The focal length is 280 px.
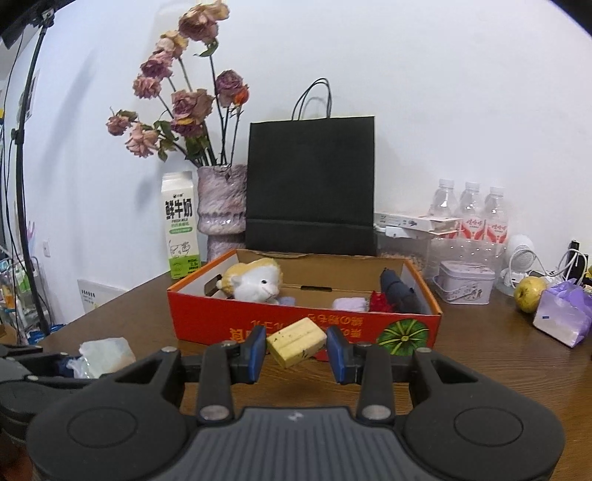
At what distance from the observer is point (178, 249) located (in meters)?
0.562

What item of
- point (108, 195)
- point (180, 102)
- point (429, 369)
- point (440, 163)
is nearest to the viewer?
point (429, 369)

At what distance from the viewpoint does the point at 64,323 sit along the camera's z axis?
117.5 centimetres

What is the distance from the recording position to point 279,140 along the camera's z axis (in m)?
0.493

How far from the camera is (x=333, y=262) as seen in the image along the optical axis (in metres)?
0.501

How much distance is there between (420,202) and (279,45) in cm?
51.6

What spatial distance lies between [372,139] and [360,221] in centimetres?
14.9

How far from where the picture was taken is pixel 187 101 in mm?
402

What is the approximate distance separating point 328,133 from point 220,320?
37.2 cm

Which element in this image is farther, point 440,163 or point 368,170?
point 440,163

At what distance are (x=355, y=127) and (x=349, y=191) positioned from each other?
4.67 inches

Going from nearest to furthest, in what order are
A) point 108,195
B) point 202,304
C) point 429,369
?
1. point 429,369
2. point 202,304
3. point 108,195

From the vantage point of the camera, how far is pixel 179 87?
612mm

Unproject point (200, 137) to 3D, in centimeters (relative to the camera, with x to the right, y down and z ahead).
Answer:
(-19.3, -25.9, 48.2)

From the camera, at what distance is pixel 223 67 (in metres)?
0.567

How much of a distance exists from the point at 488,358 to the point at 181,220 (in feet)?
1.990

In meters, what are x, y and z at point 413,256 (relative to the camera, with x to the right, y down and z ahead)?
(0.222, -0.020, 0.489)

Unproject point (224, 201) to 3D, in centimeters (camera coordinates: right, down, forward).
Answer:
(-14.8, -13.6, 54.2)

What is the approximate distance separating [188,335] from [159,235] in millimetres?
549

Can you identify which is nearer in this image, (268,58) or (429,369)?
(429,369)

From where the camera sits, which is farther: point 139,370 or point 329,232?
point 329,232

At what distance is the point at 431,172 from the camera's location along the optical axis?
523 mm

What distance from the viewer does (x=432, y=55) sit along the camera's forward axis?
0.428 meters
